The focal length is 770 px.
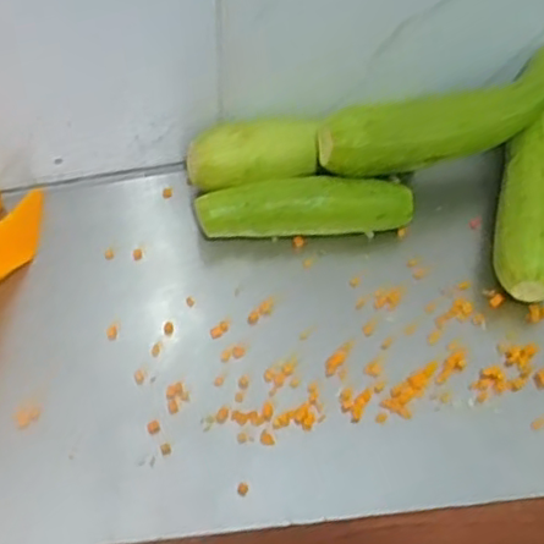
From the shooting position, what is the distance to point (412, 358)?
2.379 feet

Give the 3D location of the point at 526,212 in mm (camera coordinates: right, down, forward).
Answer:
(240, -54, 766)

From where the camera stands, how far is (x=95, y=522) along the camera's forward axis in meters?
0.610

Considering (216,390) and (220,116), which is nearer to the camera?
(216,390)

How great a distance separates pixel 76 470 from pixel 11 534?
76 millimetres

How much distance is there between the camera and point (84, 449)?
649mm

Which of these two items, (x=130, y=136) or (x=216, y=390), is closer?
(x=216, y=390)

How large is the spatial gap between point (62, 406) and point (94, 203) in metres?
0.238

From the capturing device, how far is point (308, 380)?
700 millimetres

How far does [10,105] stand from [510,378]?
536mm

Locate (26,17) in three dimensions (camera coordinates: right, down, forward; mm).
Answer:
(-211, -215, 672)

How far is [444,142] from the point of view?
825mm

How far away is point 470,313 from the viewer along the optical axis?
30.11 inches

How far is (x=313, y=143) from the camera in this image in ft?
2.603

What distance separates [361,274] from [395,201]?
7.7 centimetres

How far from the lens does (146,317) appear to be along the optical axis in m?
0.732

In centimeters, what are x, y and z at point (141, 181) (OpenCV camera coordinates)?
(-14.1, -9.6, 83.3)

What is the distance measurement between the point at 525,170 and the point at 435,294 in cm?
15.1

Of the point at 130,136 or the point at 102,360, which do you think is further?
the point at 130,136

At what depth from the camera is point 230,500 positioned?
0.632 m

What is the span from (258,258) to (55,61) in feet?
0.868
